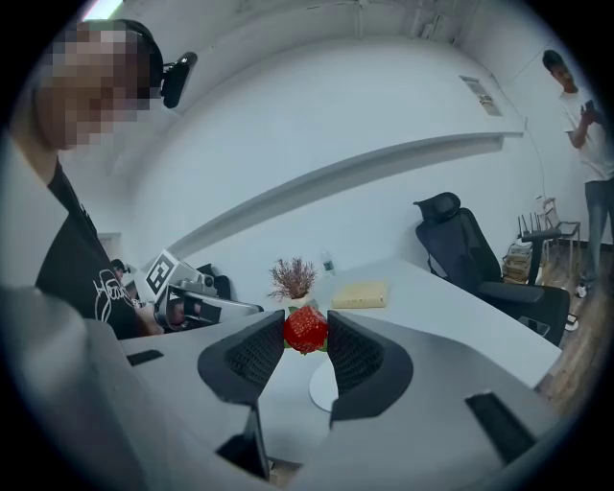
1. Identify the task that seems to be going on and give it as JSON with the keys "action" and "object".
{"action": "grasping and holding with the gripper", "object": "red strawberry-like item"}
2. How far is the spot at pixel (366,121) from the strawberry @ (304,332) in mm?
1202 mm
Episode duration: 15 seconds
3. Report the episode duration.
15 seconds
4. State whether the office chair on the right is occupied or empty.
The office chair on the right is empty.
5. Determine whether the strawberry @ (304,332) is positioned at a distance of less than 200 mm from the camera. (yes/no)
Yes
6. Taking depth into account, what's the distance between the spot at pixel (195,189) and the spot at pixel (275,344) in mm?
1500 mm
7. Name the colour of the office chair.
The office chair is black.
